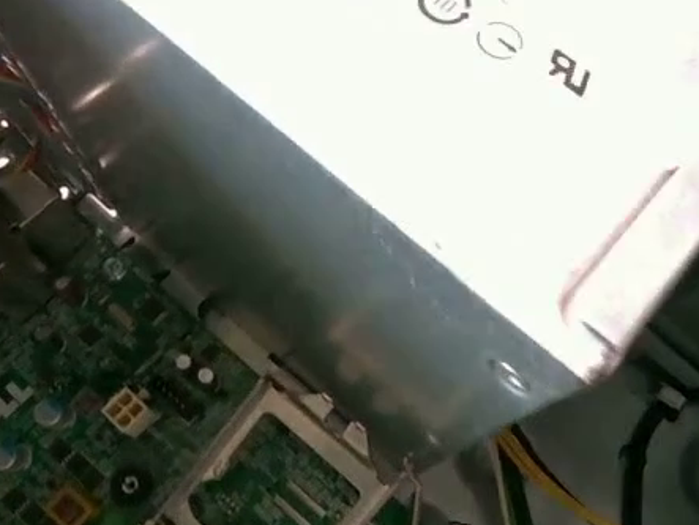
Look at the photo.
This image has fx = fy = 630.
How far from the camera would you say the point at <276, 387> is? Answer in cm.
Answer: 17.8 centimetres
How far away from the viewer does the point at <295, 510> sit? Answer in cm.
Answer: 18.5 centimetres
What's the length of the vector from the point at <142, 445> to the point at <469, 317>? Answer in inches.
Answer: 6.0 inches
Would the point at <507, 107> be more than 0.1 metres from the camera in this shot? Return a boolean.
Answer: False
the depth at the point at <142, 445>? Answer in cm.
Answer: 19.1 centimetres
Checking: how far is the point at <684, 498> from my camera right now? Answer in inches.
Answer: 7.8 inches
